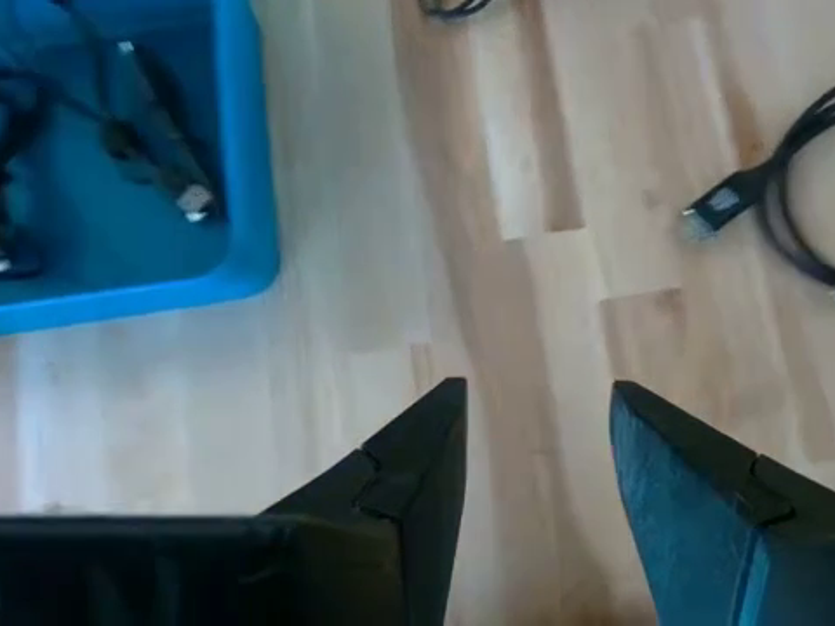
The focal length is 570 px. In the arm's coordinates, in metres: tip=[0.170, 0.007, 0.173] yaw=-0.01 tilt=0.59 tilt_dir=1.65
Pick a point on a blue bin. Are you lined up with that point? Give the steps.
Blue bin: pixel (134, 261)
Where the gripper would land: (535, 440)
Error right in the image ≈ -0.216 m
Error up in the image ≈ 0.096 m
Image right, in the arm's axes = (cos(yaw), sin(yaw)) = (cos(-0.01), sin(-0.01)) = (1.000, -0.010)
Image up, in the arm's axes = (-sin(yaw), cos(yaw)) = (0.010, 1.000)
Move = error right · image right + error up · image up = -0.216 · (1.000, -0.010) + 0.096 · (0.010, 1.000) = (-0.215, 0.098) m
New position = tip + move = (0.170, 0.007) + (-0.215, 0.098) = (-0.045, 0.105) m
Distance to move = √((-0.215)² + 0.098²) = 0.236 m
Lined up (within 0.02 m)? 0.236 ≥ 0.02, so no
